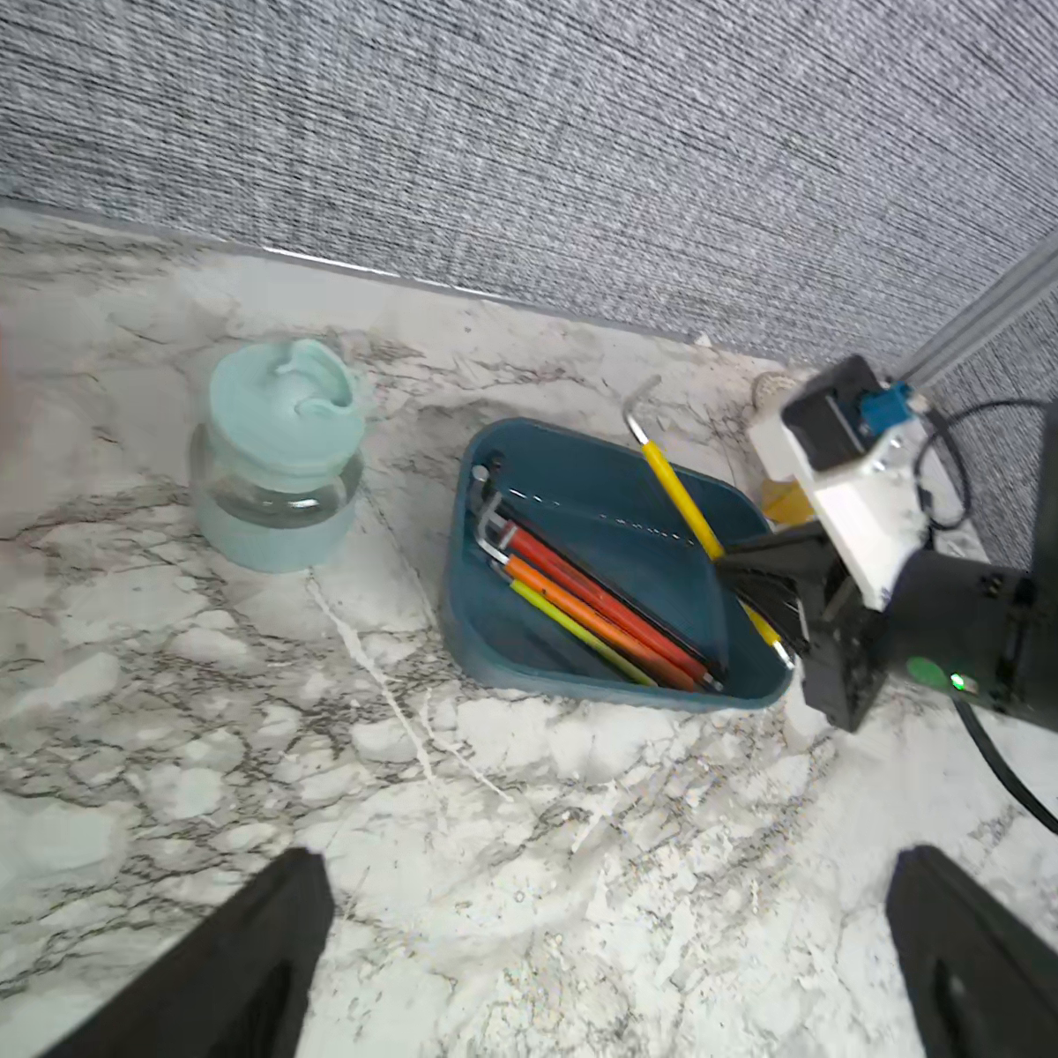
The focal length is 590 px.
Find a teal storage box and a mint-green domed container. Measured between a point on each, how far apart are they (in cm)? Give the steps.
Teal storage box: pixel (577, 482), depth ≈ 43.5 cm
Mint-green domed container: pixel (277, 438), depth ≈ 25.9 cm
Gap in the image plane ≈ 12.6 cm
Depth gap = 43.5 − 25.9 = 17.6 cm
Total distance = √(gap in the image plane² + depth gap²) = √(12.6² + 17.6²) = 21.6 cm
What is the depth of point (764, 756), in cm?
43.8
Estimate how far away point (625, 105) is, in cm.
44.0
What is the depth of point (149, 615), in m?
0.297
